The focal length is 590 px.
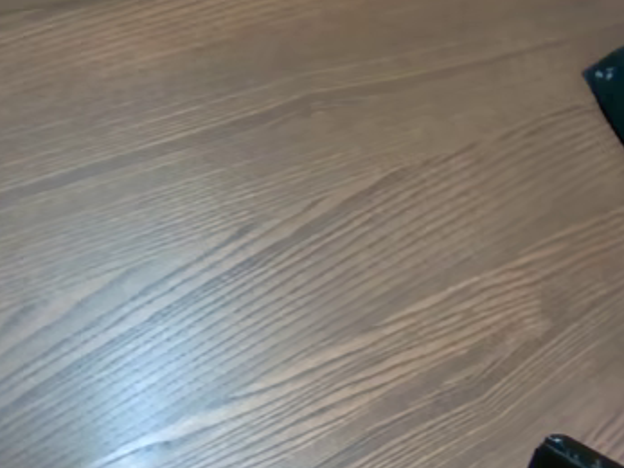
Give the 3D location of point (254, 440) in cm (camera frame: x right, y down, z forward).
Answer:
(-4.3, 15.1, 42.3)

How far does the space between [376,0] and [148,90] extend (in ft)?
0.953

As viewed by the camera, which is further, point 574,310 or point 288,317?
point 574,310

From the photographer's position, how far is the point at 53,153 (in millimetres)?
453

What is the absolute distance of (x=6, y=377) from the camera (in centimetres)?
37.8

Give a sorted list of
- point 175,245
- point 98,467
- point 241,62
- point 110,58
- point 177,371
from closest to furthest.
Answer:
point 98,467 → point 177,371 → point 175,245 → point 110,58 → point 241,62

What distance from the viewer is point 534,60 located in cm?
70.7

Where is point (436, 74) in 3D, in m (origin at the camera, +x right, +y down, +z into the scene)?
(0.130, -0.169, 0.641)

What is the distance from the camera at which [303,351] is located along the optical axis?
0.463 meters

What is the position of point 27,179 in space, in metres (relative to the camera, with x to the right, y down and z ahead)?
(-0.222, -0.043, 0.437)

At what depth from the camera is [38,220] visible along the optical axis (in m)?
0.428

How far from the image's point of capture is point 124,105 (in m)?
0.493

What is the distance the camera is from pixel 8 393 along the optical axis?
374mm

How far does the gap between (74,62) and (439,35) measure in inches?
15.53

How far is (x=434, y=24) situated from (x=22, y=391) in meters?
0.560

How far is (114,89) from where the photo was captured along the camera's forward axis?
49.6 centimetres

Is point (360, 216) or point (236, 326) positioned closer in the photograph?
point (236, 326)

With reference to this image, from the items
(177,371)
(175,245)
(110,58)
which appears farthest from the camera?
(110,58)

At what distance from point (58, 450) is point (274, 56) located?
39.8 cm

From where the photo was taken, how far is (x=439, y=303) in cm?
52.8

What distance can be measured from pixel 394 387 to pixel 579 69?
47.7cm

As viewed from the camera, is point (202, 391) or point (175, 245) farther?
point (175, 245)

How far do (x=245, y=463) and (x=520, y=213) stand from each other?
1.205 ft
